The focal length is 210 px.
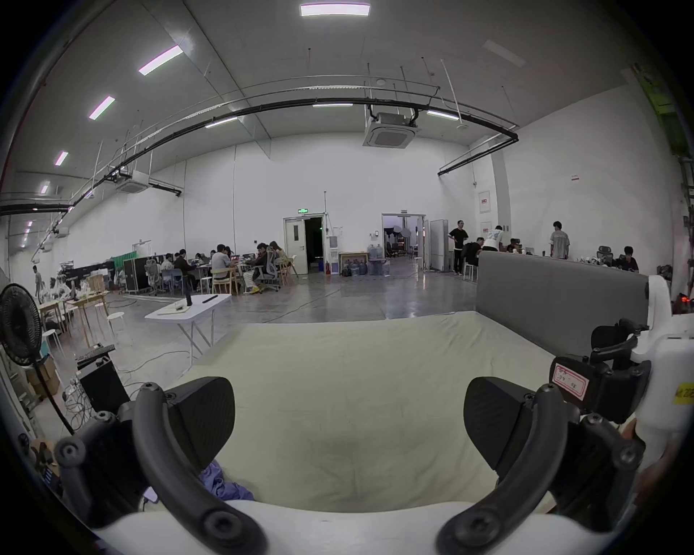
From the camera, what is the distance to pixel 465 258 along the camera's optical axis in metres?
5.20

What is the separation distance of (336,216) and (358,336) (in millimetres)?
6306

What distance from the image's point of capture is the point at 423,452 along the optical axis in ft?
1.43

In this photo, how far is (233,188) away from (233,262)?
3.72 m

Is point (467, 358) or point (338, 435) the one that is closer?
point (338, 435)

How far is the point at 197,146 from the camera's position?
5.31 metres

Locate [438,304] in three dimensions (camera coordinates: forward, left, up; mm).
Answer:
(3409, -1632, -477)

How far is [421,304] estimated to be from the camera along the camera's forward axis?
3.50m

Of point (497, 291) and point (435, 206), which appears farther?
point (435, 206)

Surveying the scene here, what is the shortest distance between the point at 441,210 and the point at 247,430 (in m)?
8.43

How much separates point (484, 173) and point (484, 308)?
784.5 cm

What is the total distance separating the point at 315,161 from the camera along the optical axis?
6593mm

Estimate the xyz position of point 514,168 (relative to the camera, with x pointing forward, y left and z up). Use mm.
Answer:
(5287, -6274, 4109)

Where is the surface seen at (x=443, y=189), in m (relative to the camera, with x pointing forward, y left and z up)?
(7.069, -3.785, 3.474)

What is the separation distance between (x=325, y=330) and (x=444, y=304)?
2746 mm

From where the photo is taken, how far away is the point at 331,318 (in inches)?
117.69

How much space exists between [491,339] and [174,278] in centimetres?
668.1

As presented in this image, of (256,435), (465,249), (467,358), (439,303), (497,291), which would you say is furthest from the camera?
(465,249)

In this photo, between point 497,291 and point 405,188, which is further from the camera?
point 405,188

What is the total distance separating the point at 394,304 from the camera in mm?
3606

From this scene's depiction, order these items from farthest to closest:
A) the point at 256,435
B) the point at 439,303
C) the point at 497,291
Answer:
the point at 439,303 → the point at 497,291 → the point at 256,435

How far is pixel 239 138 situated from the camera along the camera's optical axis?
18.786 feet

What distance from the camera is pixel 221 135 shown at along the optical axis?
520.0cm
